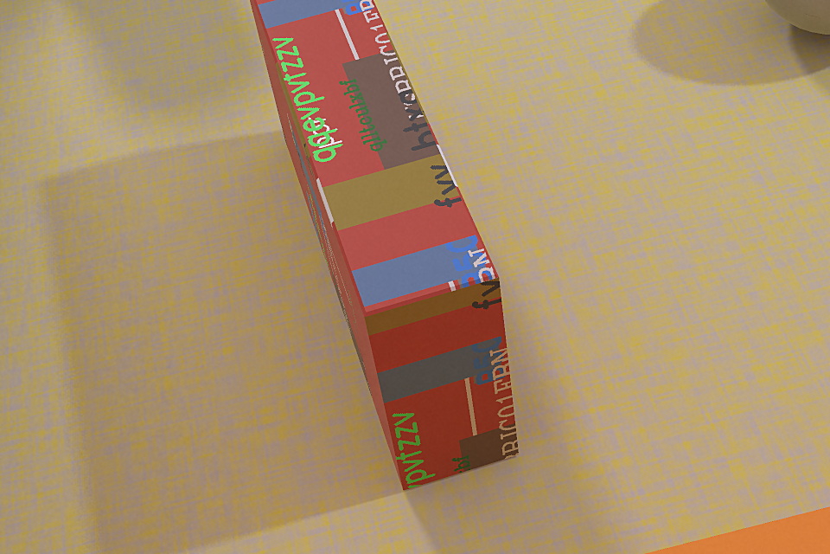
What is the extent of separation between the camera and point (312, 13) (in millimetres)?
458

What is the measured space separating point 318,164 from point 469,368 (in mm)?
74

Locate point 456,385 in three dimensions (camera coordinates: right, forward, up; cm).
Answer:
(1.2, 40.0, -3.1)

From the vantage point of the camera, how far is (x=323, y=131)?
41.9 cm

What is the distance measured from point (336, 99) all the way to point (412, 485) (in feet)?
0.39

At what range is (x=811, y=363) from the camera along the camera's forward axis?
17.46 inches

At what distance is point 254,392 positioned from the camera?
462 mm

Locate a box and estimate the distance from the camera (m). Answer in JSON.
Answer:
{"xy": [392, 237], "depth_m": 0.386}

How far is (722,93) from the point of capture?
0.53 m

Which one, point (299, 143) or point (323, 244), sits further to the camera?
point (323, 244)

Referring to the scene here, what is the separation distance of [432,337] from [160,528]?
0.375 feet

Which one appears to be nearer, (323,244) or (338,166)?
(338,166)

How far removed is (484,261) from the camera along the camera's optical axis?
0.38m

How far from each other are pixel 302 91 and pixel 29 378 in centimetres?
14.1

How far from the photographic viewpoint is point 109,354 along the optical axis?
481 millimetres

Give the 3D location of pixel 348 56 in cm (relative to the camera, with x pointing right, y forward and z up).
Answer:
(-2.1, 44.1, 6.9)

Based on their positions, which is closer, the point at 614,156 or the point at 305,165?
the point at 305,165

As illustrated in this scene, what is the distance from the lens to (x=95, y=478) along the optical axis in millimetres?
447
